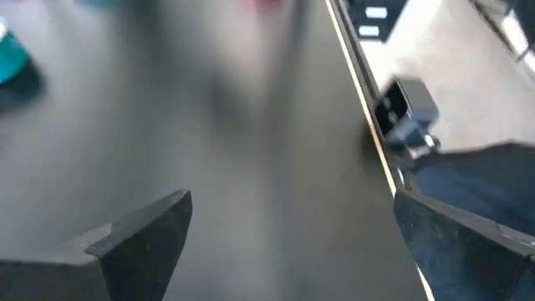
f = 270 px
Operator: How much more forward travel do the fingers need to be level with the teal can? [meters]
Robot: The teal can is 0.177 meters ahead.
Operator: Which way should I jog the tool to line it up with the teal can, left or right?
Robot: The answer is left.
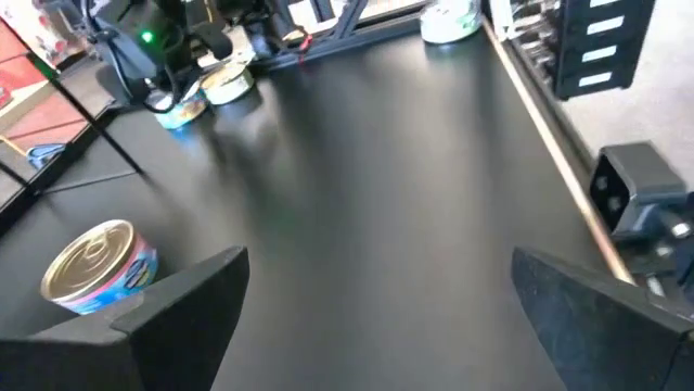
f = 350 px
Operator: How much more forward travel do the fingers need to be level with the can near <102, 269>? [meters]
Robot: The can near <102, 269> is 0.163 meters ahead.
Operator: Which way should I jog the tool to line it up with the can near <102, 269>, left or right?
Robot: The answer is left.
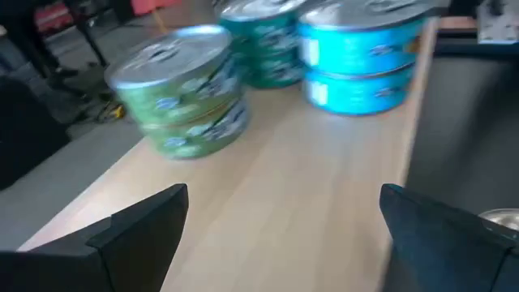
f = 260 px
Operator: How much more forward travel do the fingers need to be level with the blue-and-pink-labelled tin near <350, 96>? [meters]
Robot: The blue-and-pink-labelled tin near <350, 96> is 0.086 meters ahead.
Operator: Which way should I jog the tool to line it up with the blue-and-pink-labelled tin near <350, 96>, left or right?
Robot: The answer is right.
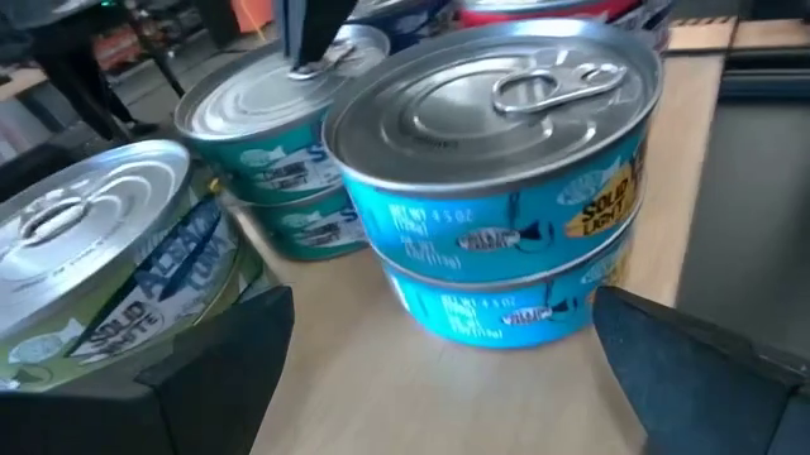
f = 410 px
Operator: How much more forward travel do the fingers need to be level with the green-sided tin near <313, 228>? [meters]
Robot: The green-sided tin near <313, 228> is 0.051 meters ahead.
Operator: Which way should I jog the tool to line it up with the blue-and-pink-labelled tin near <519, 314>, left or right?
Robot: The answer is right.
